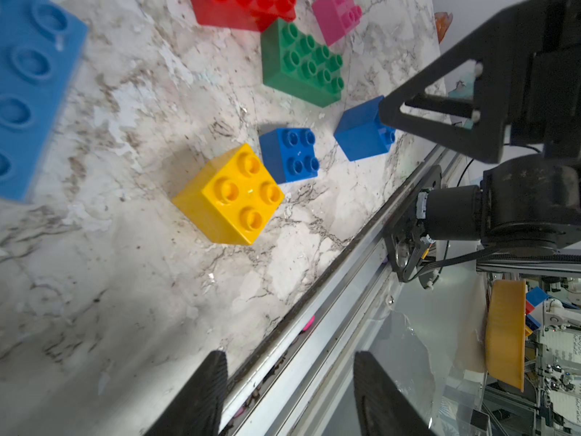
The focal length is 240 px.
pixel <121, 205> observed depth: 111 mm.
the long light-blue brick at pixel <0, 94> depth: 75 mm.
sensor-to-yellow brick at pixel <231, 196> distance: 108 mm.
